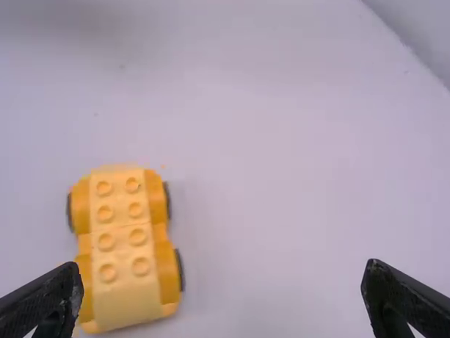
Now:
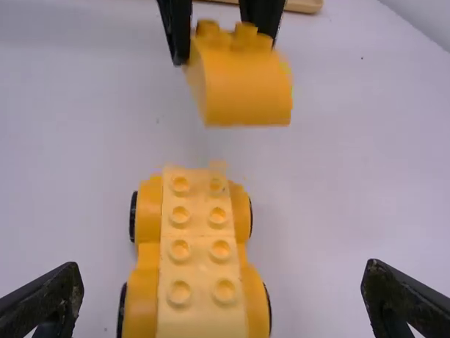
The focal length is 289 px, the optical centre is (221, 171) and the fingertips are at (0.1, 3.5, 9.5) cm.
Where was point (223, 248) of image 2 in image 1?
[140, 233]
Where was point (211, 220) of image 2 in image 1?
[129, 213]
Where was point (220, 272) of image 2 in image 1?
[137, 252]
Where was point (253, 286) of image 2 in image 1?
[165, 256]
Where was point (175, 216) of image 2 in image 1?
[101, 214]
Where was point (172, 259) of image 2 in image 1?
[100, 248]
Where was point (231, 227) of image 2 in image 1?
[147, 215]
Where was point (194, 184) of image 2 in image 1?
[114, 186]
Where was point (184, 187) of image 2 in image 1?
[106, 189]
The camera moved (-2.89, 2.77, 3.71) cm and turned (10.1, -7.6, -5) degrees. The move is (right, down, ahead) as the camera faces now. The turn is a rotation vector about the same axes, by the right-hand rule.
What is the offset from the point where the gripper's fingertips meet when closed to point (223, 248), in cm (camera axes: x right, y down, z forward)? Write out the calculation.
In image 1: (140, 233)
Lens distortion: small
With the camera's turn undone = (140, 233) rotated by (-10.1, 7.6, 5) degrees = (170, 280)
Parallax in x = 170 − 223 = -53 px
Pixels from centre = 170 − 221 = -51 px
Depth = (focal length × move right − pixels from centre × move ahead) ÷ parallax = (289 × (-2.89) − (-51) × 3.71) ÷ (-53) = (-835.21 − (-189.21)) ÷ (-53) = -646 ÷ (-53) = 12.2 cm
Right of the camera = (x − centre x) × depth ÷ focal length = (223 − 221) × 12.2 ÷ 289 = 0.1 cm
Down from the camera = (y − centre y) × depth ÷ focal length = (248 − 171) × 12.2 ÷ 289 = 3.3 cm
Offset = (right, down, depth) − fingertips = (0.1, 3.3, 12.2) − (0.1, 3.5, 9.5) = (0.0, -0.2, 2.7) cm
Would closing now pinch that exact spot? no
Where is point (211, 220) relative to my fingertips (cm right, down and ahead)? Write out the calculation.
In image 1: (129, 213)
Lens distortion: small
With the camera's turn undone = (129, 213) rotated by (-10.1, 7.6, 5) degrees = (162, 258)
Parallax in x = 162 − 211 = -49 px
Pixels from centre = 162 − 221 = -59 px
Depth = (focal length × move right − pixels from centre × move ahead) ÷ parallax = (289 × (-2.89) − (-59) × 3.71) ÷ (-49) = (-835.21 − (-218.89)) ÷ (-49) = -616.32 ÷ (-49) = 12.6 cm
Right of the camera = (x − centre x) × depth ÷ focal length = (211 − 221) × 12.6 ÷ 289 = -0.4 cm
Down from the camera = (y − centre y) × depth ÷ focal length = (220 − 171) × 12.6 ÷ 289 = 2.1 cm
Offset = (right, down, depth) − fingertips = (-0.4, 2.1, 12.6) − (0.1, 3.5, 9.5) = (-0.5, -1.4, 3.1) cm
Would closing now pinch that exact spot? no
